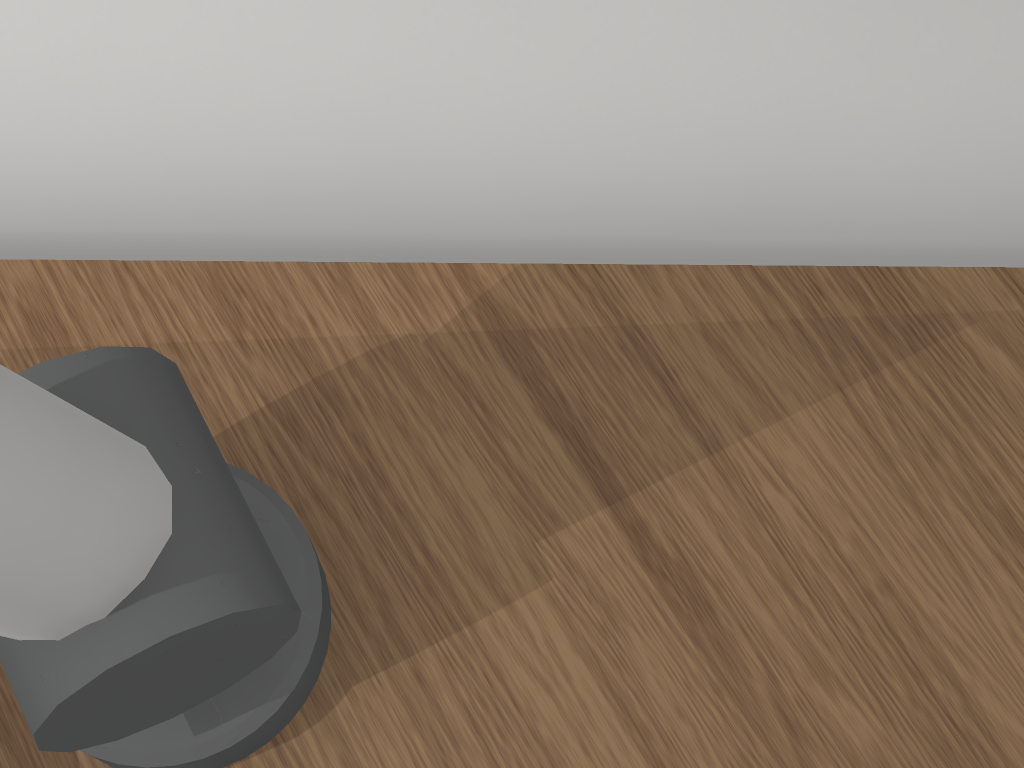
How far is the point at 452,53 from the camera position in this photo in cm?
16.3

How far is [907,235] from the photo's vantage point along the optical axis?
0.200 m

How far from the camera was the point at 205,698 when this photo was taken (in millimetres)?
477

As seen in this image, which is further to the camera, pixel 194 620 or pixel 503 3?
pixel 194 620

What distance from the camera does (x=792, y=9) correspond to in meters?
0.174

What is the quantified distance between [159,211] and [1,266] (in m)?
0.466

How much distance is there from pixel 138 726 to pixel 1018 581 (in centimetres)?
30.7

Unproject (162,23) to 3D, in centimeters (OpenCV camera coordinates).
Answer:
(-3.4, -3.5, 15.2)

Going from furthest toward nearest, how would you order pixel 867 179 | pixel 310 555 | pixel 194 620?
1. pixel 310 555
2. pixel 194 620
3. pixel 867 179

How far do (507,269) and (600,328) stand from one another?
1.70 inches

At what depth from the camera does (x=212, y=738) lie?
50.3cm

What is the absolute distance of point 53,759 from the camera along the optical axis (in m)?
0.535

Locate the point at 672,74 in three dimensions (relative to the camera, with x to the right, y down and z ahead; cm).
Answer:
(1.8, -3.4, 17.2)

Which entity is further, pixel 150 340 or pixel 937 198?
pixel 150 340

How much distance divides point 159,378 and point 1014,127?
12.26 inches

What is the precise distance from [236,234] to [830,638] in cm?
41.5

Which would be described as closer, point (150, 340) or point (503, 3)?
point (503, 3)

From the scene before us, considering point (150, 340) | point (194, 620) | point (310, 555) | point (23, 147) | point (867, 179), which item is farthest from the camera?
point (150, 340)

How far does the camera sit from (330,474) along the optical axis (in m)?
0.572

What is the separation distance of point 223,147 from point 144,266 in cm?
45.6

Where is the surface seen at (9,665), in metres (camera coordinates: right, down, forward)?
(-0.136, 0.076, 0.424)

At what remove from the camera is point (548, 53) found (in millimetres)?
166

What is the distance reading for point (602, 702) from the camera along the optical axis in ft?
1.776
